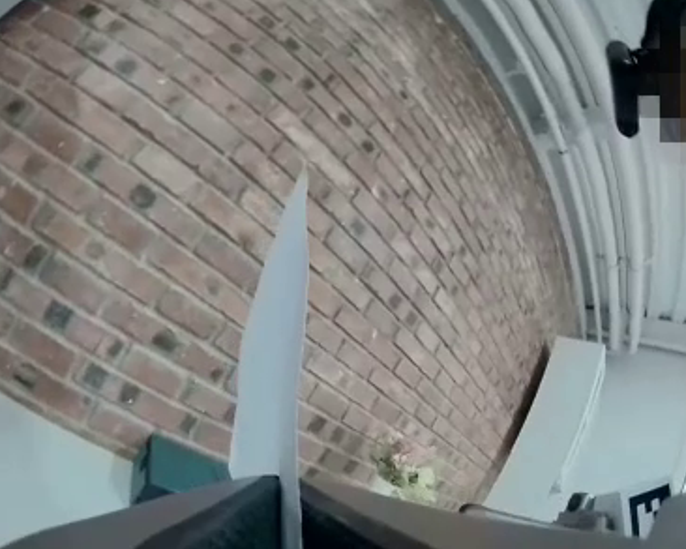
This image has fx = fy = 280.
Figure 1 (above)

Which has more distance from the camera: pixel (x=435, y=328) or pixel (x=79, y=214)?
pixel (x=435, y=328)

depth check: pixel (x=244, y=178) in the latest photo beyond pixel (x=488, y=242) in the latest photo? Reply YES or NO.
NO

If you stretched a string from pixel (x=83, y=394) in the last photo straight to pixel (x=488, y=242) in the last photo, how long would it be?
1239 millimeters

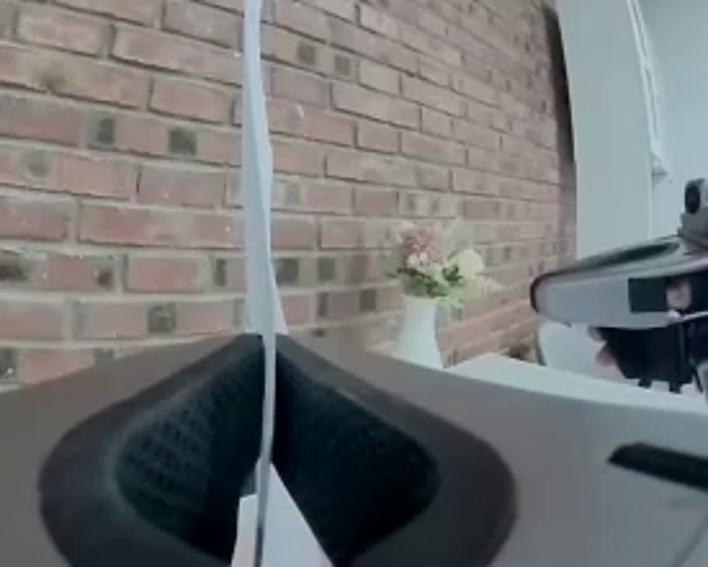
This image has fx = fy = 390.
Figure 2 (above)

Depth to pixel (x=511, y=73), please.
1087 millimeters

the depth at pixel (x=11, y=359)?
373 millimeters

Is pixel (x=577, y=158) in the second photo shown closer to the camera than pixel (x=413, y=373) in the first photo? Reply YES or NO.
NO

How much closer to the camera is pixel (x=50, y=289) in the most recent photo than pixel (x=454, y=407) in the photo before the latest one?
552 millimeters

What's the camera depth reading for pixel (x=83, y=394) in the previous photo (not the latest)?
316 millimeters

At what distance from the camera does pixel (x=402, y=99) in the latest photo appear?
749 millimeters

